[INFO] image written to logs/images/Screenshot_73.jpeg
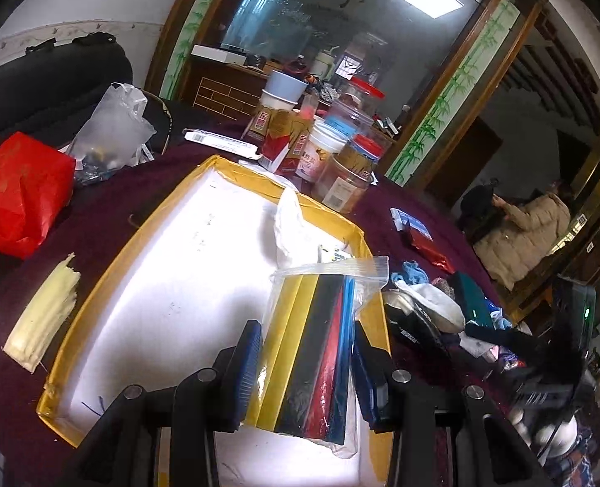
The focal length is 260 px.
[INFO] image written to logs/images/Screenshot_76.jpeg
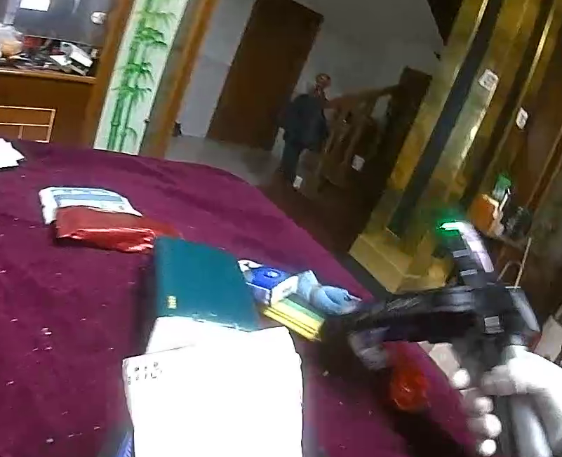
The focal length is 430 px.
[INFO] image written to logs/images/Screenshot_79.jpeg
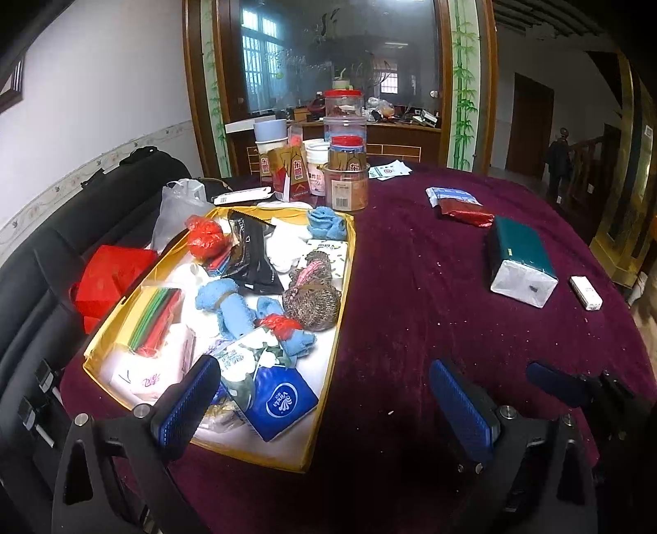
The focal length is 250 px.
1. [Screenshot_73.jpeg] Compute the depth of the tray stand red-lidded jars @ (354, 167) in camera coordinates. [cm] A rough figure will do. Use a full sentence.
The distance from the camera to the tray stand red-lidded jars @ (354, 167) is 39 cm.
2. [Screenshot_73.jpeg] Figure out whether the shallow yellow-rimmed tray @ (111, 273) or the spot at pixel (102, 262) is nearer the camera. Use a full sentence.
Between the spot at pixel (102, 262) and the shallow yellow-rimmed tray @ (111, 273), the one more in the foreground is the shallow yellow-rimmed tray @ (111, 273).
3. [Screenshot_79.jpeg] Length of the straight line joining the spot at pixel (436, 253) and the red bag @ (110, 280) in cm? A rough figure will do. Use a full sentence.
distance from the spot at pixel (436, 253) to the red bag @ (110, 280) is roughly 84 cm
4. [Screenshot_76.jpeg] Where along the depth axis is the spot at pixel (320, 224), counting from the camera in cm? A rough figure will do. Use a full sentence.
In camera coordinates, the spot at pixel (320, 224) has a depth of 315 cm.
